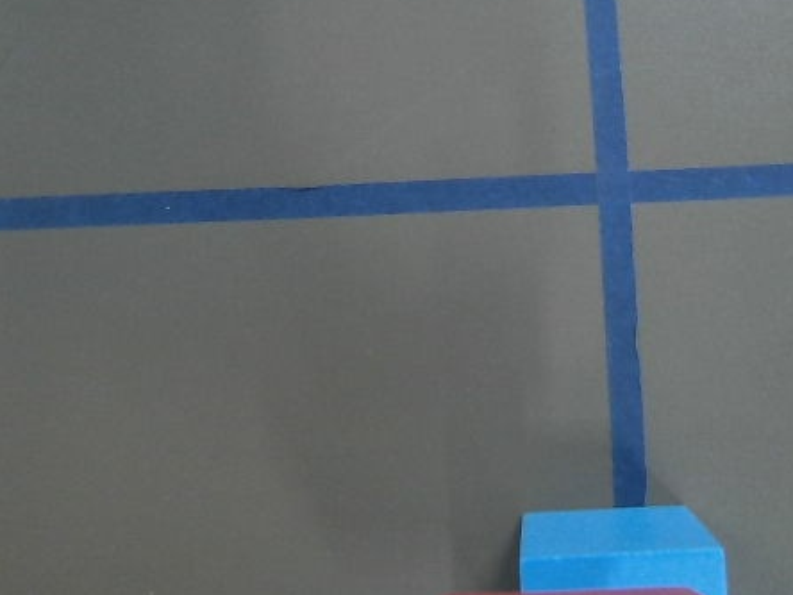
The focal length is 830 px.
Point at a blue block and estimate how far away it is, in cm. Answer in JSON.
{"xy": [593, 561], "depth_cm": 18.7}
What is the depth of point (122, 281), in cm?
25.2
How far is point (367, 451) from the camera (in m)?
0.245
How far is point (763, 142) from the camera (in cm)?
25.2
